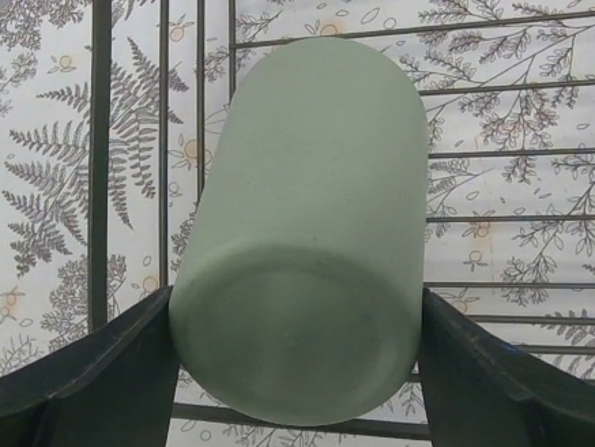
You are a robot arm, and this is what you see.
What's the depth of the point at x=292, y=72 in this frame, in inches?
Roughly 6.5 in.

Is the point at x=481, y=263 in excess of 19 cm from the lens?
Yes.

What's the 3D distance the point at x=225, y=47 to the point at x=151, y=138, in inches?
Roughly 2.6 in.

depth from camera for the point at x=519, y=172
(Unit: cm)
Roughly 26.2 cm.

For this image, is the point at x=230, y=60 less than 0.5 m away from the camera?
Yes.

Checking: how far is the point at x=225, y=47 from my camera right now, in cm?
Roughly 29.9 cm.

